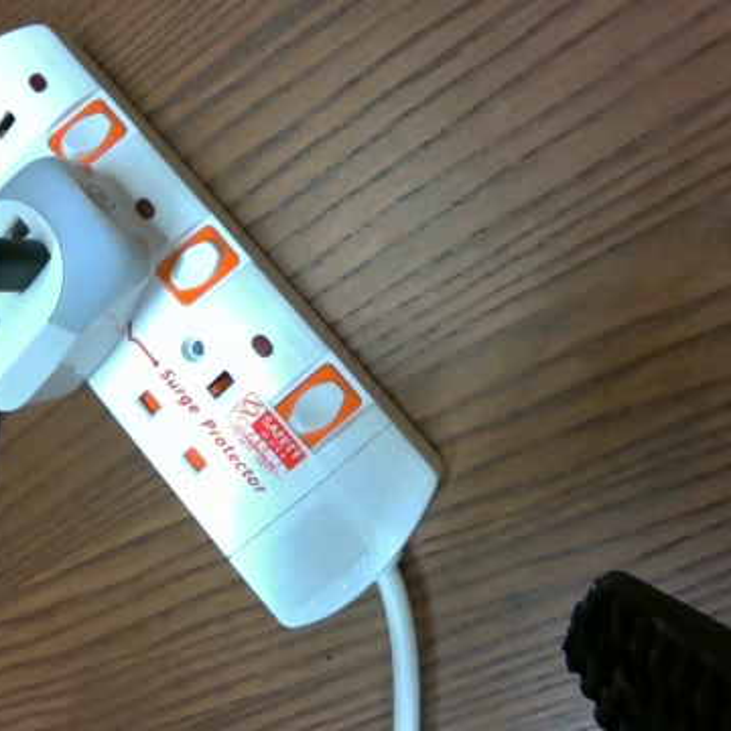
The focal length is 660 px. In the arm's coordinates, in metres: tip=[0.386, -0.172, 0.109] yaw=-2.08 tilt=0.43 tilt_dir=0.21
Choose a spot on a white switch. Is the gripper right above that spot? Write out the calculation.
White switch: at (321, 403)
Spot straight below the gripper: (371, 453)
Gap right in the picture ≈ -0.015 m
Gap up in the picture ≈ 0.014 m
Picture right, in the arm's axes = (cos(yaw), sin(yaw)) = (cos(-2.08), sin(-2.08)) = (-0.487, -0.873)
Picture up, in the arm's axes = (-sin(yaw), cos(yaw)) = (0.873, -0.487)
Move = gap right × picture right + gap up × picture up = -0.015 × (-0.487, -0.873) + 0.014 × (0.873, -0.487) = (0.020, 0.006) m
Goal = tip + move = (0.386, -0.172) + (0.020, 0.006) = (0.406, -0.166) m
Length of the move = √(0.020² + 0.006²) = 0.021 m
Lined up (within 0.02 m)? 0.021 ≥ 0.02, so no
